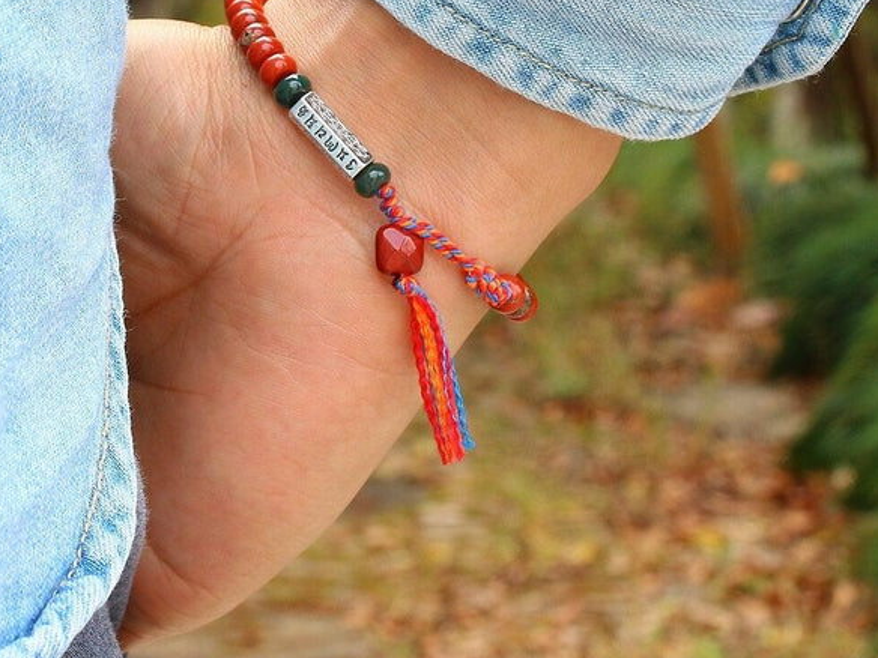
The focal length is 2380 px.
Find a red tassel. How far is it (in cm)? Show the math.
Position in the image: (436, 374)
Edges: (409, 277), (459, 458)
Size in pixels = √((459 - 409)² + (458 - 277)²) = 188 px
Physical size ≈ 3.4 cm
Depth = focal length · physical size / size in pixels = 2380 · 3.4 / 188 = 43.0 cm
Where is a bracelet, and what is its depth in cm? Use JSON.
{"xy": [390, 233], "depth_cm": 42.8}
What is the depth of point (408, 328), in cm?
43.3
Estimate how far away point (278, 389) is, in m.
0.438
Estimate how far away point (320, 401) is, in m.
0.437
